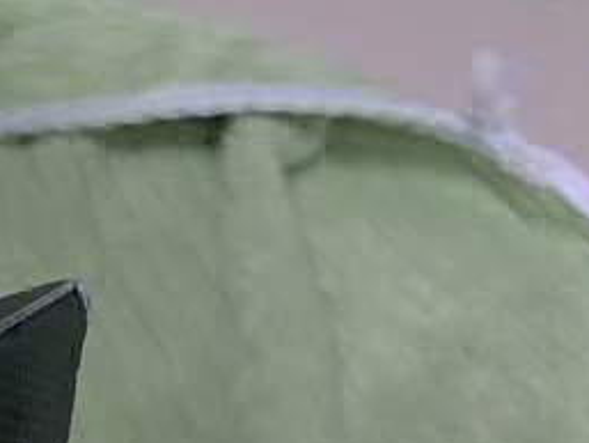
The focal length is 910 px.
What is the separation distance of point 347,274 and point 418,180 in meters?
0.065

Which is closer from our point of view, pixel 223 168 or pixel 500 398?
pixel 500 398

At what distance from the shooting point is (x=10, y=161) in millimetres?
268

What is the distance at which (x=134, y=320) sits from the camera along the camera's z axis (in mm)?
223

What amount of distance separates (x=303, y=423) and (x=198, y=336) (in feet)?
0.116

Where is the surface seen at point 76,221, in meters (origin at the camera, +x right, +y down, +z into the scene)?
(-0.060, 0.000, 0.251)

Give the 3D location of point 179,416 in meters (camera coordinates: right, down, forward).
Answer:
(-0.026, 0.044, 0.201)

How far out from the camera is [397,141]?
315 millimetres

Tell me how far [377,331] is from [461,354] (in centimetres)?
2.3

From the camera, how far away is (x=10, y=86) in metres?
0.298

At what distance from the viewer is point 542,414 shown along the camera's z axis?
0.225 m

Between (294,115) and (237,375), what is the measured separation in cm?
11.3

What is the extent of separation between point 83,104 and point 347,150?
8.8 centimetres

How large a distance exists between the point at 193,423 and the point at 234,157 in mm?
108

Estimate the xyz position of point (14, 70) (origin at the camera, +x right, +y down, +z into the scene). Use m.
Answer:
(-0.094, -0.051, 0.306)

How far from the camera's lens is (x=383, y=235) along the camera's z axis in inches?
10.82

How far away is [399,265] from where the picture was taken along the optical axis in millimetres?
264

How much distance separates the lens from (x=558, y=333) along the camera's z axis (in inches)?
9.98

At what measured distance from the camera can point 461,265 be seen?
10.69 inches

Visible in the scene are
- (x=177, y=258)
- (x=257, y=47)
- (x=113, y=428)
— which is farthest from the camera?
(x=257, y=47)

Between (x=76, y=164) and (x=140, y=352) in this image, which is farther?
(x=76, y=164)

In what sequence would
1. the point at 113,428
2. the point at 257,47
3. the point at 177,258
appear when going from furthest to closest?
the point at 257,47 → the point at 177,258 → the point at 113,428

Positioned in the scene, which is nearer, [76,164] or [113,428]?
[113,428]
